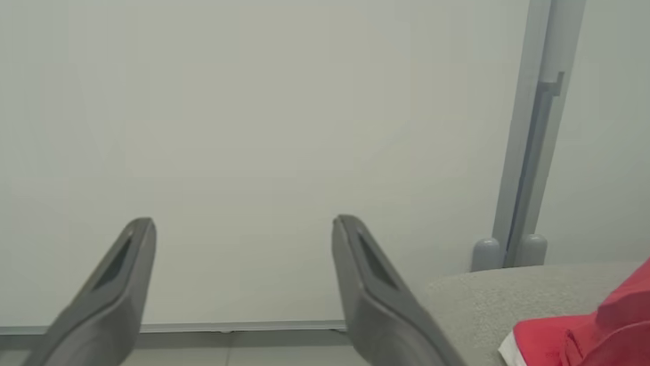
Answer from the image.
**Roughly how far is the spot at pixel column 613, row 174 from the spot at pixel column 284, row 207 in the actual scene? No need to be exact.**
Measured point to point, the spot at pixel column 613, row 174 and the spot at pixel column 284, row 207 are 0.51 m apart.

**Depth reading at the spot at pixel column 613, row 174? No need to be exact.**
From the lens, the spot at pixel column 613, row 174 is about 0.76 m away.

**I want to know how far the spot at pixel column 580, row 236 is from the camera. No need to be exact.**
The spot at pixel column 580, row 236 has a depth from the camera of 0.80 m.

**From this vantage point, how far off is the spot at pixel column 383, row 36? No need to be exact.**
The depth of the spot at pixel column 383, row 36 is 0.63 m.

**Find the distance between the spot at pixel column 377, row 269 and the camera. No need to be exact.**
From the lens, the spot at pixel column 377, row 269 is about 0.10 m away.

